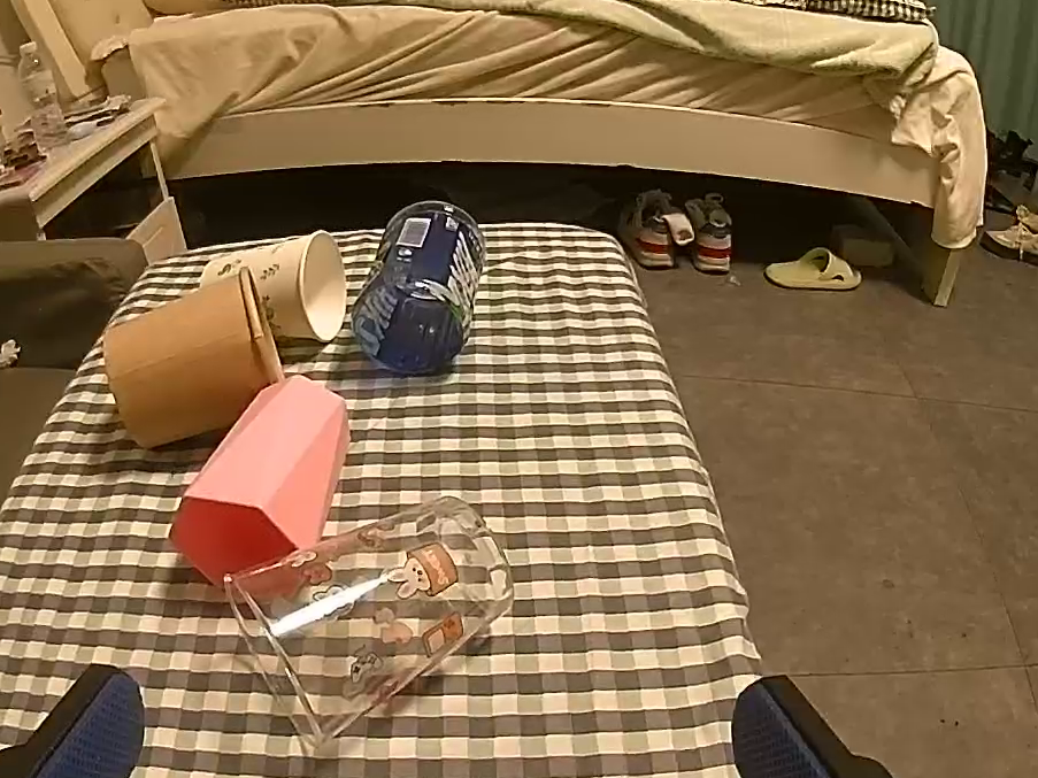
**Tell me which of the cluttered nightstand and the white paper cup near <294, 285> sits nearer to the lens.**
the white paper cup

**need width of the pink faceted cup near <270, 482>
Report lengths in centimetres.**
about 5.7cm

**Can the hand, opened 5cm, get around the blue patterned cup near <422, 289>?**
no

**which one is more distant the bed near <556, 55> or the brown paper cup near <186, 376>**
the bed

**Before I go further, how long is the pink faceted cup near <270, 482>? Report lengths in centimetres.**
about 10.7cm

